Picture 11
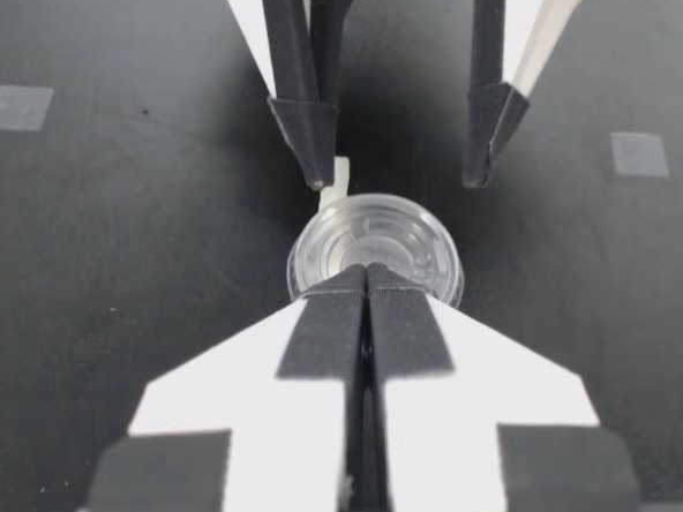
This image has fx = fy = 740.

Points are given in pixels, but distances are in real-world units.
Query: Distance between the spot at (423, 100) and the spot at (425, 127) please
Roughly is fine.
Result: The distance is about 1 cm.
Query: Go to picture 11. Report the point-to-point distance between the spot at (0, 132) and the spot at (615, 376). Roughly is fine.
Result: Roughly 21 cm.
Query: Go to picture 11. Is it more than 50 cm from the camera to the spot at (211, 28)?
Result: no
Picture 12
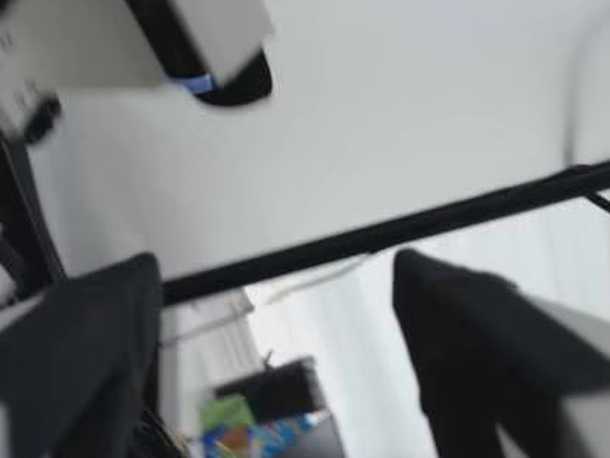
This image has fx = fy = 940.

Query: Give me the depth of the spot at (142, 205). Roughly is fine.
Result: Roughly 89 cm.
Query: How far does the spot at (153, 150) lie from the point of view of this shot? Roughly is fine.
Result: 88 cm.
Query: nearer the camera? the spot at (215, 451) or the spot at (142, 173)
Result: It looks like the spot at (142, 173) is nearer.
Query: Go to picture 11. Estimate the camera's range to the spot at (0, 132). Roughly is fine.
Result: Somewhere near 25 cm.
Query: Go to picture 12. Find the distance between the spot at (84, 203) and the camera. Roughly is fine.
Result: Around 88 cm.
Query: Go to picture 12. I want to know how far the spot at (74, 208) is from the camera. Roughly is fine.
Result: Roughly 88 cm from the viewpoint.
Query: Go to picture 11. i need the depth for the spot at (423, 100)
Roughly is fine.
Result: Somewhere near 26 cm.
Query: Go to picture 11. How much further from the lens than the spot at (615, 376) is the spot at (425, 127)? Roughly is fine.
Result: Estimated 4 cm.
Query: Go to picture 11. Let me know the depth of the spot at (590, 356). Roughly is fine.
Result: Maybe 22 cm.
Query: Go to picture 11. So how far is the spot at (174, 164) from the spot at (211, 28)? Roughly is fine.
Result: About 6 cm apart.
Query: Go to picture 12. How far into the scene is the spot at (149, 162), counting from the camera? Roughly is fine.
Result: Roughly 88 cm from the viewpoint.
